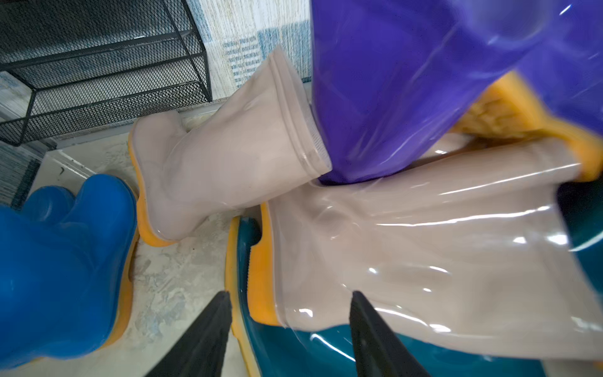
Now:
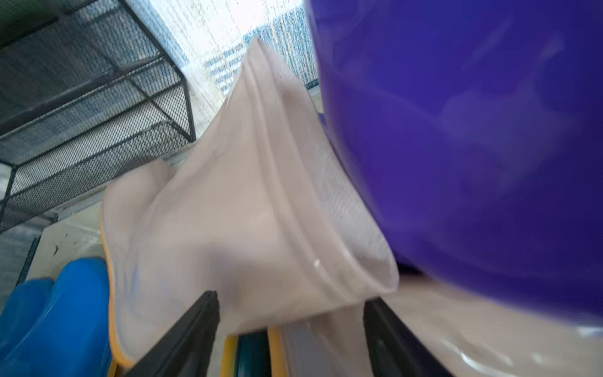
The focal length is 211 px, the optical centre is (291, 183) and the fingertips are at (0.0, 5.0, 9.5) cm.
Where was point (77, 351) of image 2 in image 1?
[106, 233]
